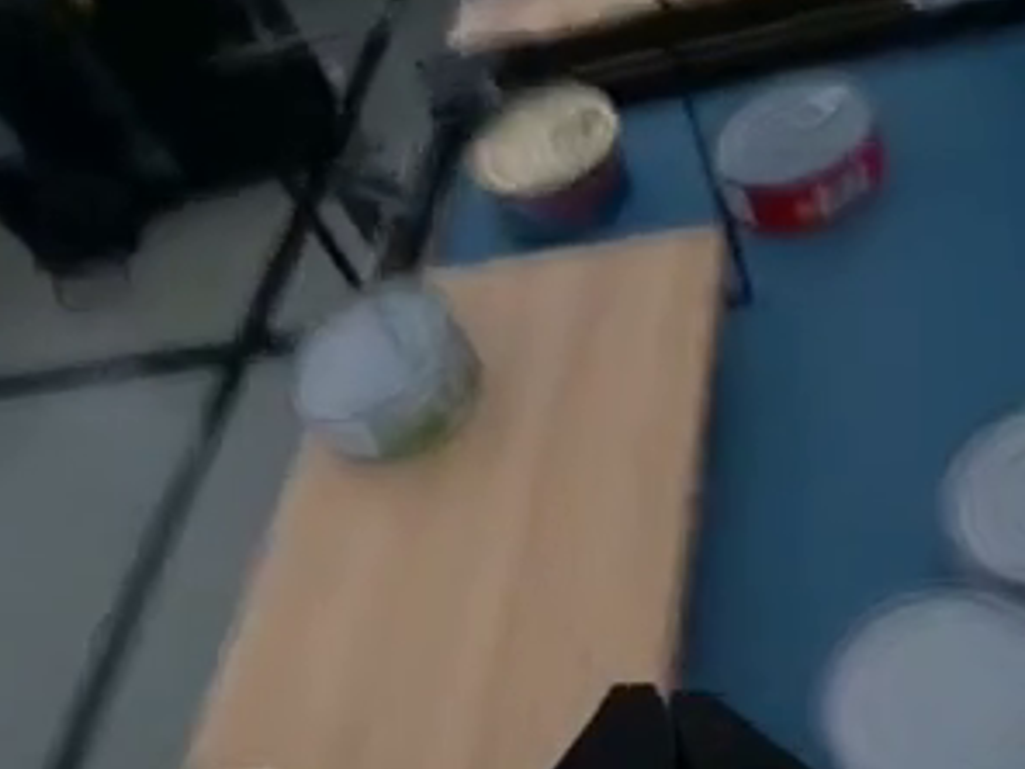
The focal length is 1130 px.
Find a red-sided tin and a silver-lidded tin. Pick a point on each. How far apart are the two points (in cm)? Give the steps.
Red-sided tin: pixel (798, 161), depth ≈ 53.5 cm
Silver-lidded tin: pixel (382, 358), depth ≈ 49.3 cm
Gap in the image plane ≈ 21.6 cm
Depth gap = 53.5 - 49.3 = 4.2 cm
Total distance = √(gap in the image plane² + depth gap²) = √(21.6² + 4.2²) = 22.0 cm
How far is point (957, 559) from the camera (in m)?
0.425
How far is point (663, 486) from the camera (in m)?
0.439
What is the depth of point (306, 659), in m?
0.455
